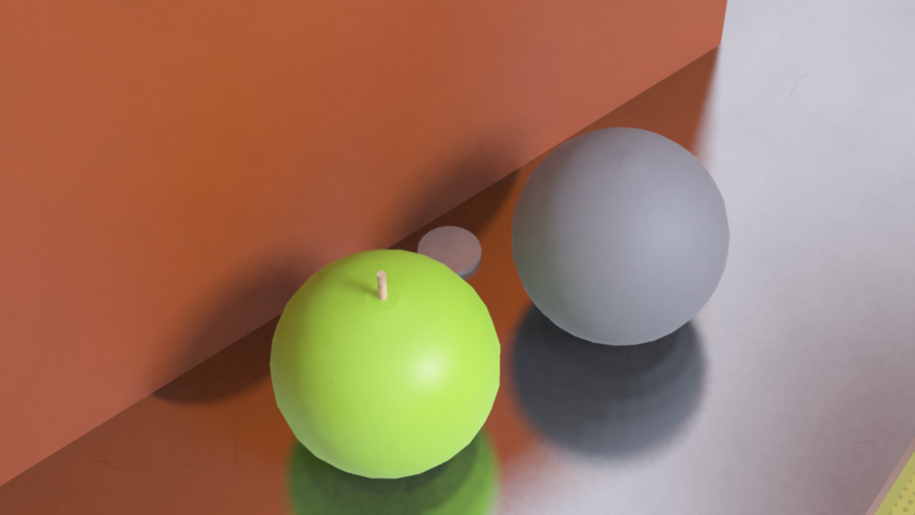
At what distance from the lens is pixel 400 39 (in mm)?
525

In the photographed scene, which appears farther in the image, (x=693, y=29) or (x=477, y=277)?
(x=693, y=29)

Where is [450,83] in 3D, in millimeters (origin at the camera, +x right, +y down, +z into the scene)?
(-2, -54, 556)

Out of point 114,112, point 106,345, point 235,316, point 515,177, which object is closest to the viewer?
point 114,112

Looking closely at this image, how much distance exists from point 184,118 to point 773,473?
20.3 centimetres

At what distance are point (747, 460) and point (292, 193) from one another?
0.519 ft

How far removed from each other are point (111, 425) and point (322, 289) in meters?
0.09

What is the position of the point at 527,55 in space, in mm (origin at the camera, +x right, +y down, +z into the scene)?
(22, -65, 574)

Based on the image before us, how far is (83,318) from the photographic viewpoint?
20.01 inches

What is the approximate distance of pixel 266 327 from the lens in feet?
1.87

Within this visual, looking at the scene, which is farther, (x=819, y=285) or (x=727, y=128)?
(x=727, y=128)

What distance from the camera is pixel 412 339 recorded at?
492 millimetres

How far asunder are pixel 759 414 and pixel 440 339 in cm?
11.3

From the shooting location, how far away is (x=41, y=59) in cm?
43.6

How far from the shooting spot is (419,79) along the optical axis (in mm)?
544

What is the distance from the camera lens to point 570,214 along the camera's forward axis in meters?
0.52

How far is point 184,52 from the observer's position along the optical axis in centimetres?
46.8
